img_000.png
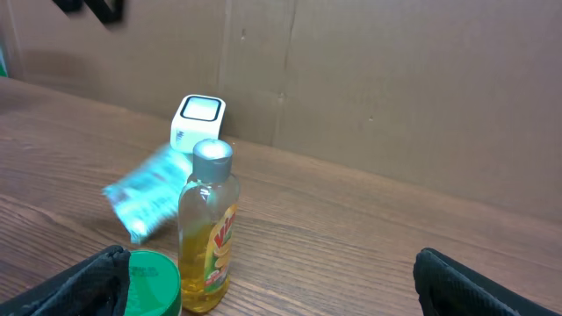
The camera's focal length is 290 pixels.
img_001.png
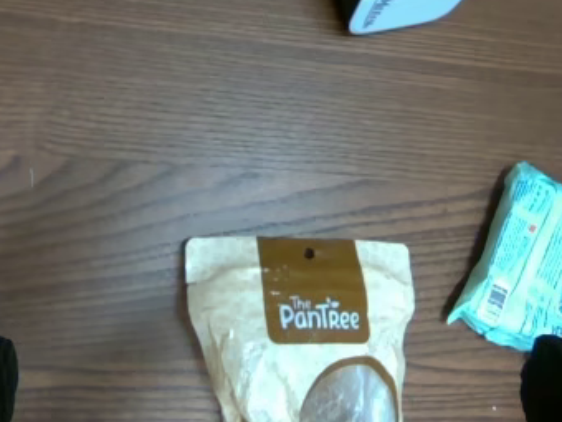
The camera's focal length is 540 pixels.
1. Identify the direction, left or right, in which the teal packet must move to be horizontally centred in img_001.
Left
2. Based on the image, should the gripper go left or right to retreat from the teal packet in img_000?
Right
